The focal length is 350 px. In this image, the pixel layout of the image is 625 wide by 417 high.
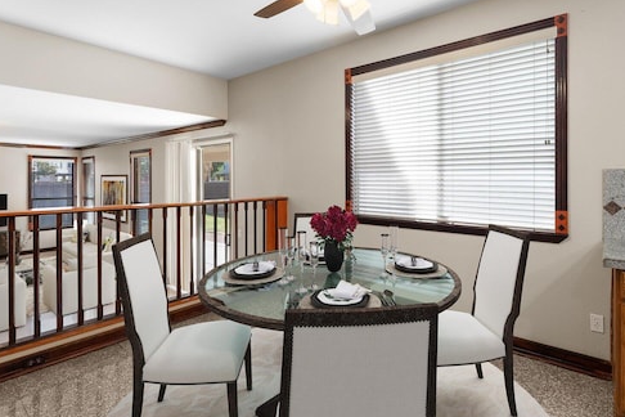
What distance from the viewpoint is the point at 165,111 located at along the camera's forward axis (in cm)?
424

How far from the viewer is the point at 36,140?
306 inches

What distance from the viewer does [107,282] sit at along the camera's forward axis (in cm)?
438

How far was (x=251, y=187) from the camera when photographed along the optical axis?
15.1 feet

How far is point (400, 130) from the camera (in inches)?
121

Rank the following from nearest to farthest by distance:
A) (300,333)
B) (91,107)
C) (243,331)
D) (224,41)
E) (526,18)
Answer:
(300,333), (243,331), (526,18), (224,41), (91,107)

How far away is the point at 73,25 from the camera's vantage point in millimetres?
2995

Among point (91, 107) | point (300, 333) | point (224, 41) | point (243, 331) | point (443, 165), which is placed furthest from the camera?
point (91, 107)

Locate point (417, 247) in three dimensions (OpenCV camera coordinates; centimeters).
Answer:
(92, 33, 300)

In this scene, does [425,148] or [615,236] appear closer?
[615,236]

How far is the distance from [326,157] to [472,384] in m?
2.38

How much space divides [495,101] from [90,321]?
355cm

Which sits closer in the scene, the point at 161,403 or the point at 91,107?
the point at 161,403

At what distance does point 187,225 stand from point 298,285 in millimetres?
3953

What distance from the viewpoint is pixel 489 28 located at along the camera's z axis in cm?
245

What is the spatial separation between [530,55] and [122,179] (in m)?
7.30

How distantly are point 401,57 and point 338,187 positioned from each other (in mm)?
1379

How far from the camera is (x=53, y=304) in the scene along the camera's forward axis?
4.37 metres

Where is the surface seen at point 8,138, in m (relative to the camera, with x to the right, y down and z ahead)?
(-5.96, -1.41, 7.21)

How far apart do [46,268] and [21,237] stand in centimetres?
425

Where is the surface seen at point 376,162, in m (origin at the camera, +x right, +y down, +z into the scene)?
(0.62, -0.45, 3.28)

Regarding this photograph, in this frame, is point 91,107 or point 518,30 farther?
point 91,107

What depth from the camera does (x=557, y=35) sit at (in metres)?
2.15
